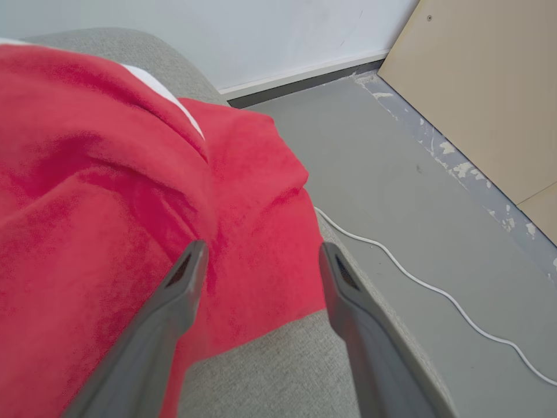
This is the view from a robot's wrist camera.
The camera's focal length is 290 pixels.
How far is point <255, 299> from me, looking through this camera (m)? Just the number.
0.169
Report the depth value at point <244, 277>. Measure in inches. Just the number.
6.8
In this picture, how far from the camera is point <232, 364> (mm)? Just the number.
160
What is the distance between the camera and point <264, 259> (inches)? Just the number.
7.2
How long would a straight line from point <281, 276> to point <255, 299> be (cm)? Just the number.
2.3
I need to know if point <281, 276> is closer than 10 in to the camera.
yep
